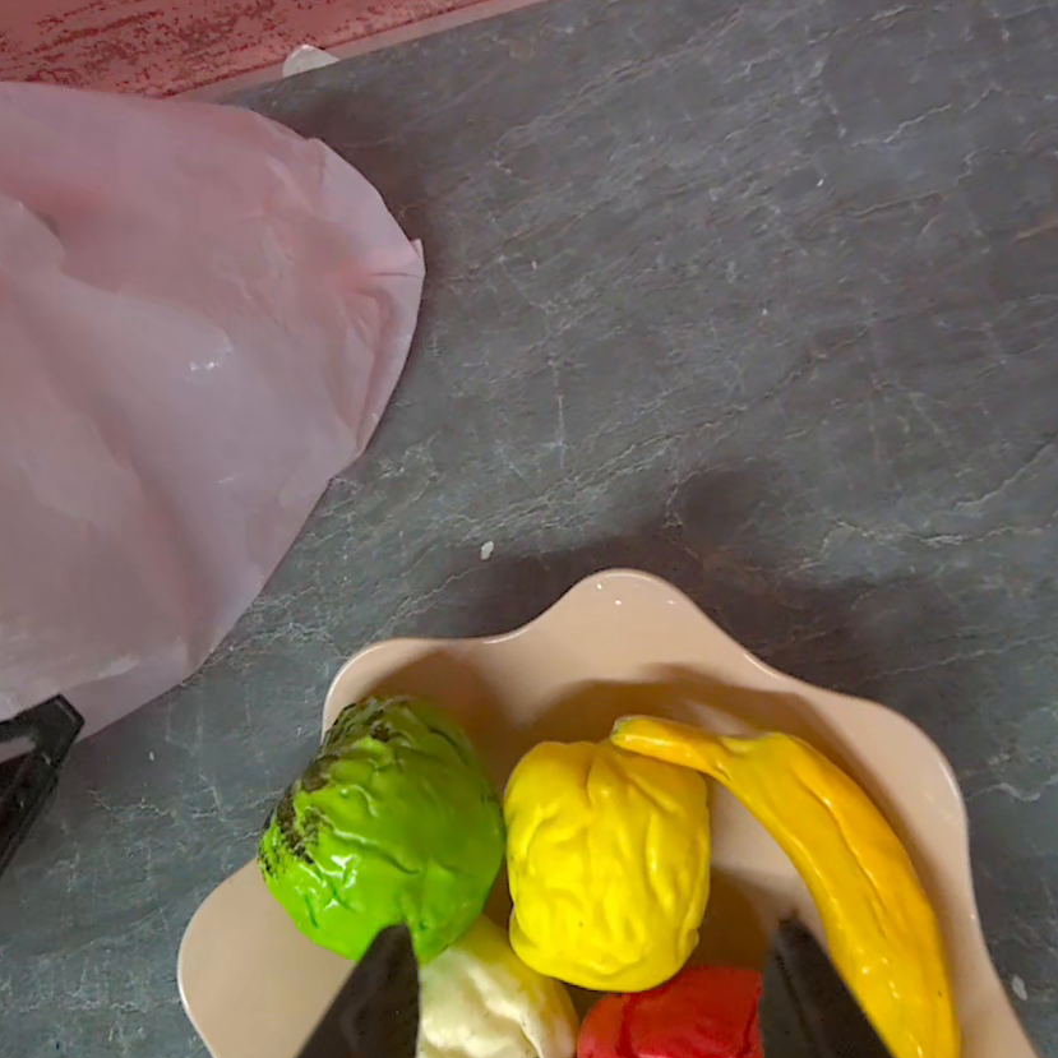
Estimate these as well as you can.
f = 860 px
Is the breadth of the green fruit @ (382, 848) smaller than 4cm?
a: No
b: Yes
a
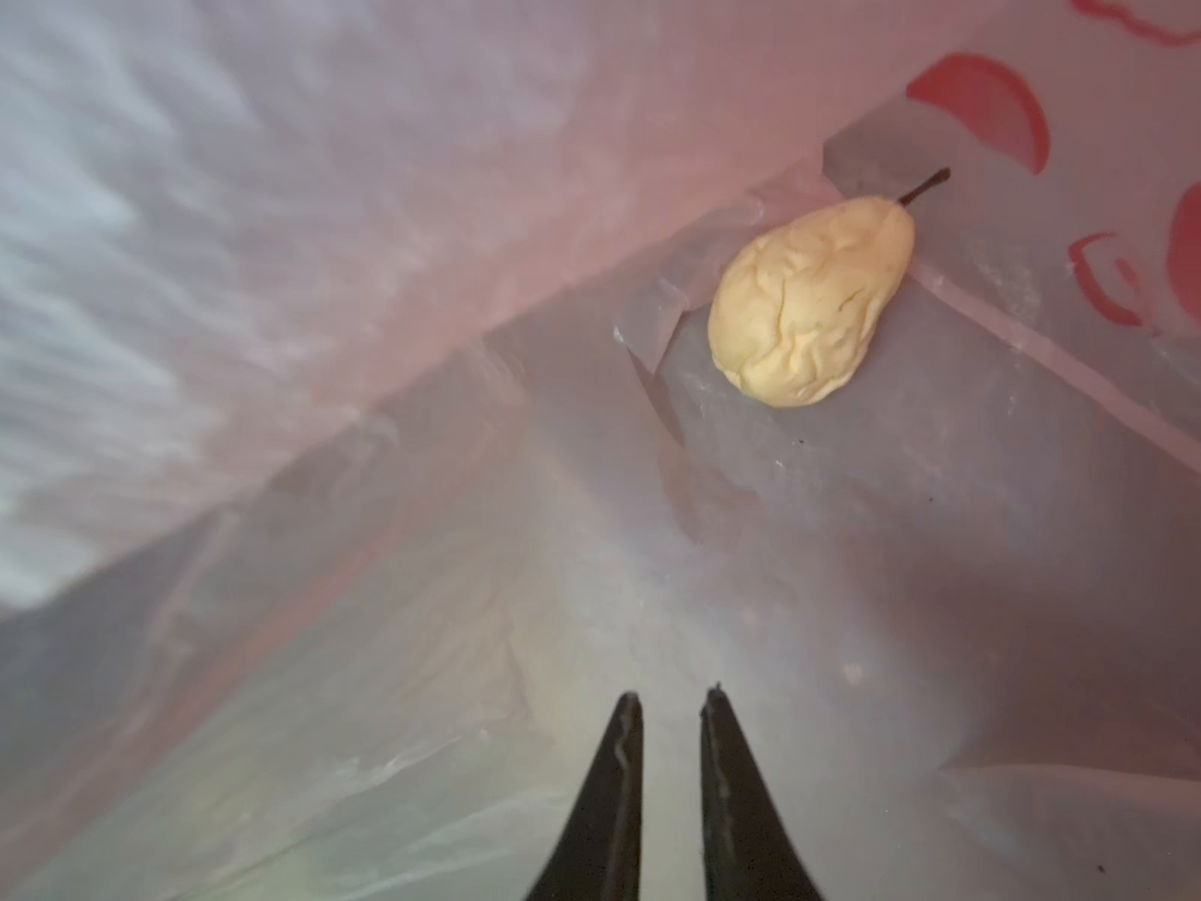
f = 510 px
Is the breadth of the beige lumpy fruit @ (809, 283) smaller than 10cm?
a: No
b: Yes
b
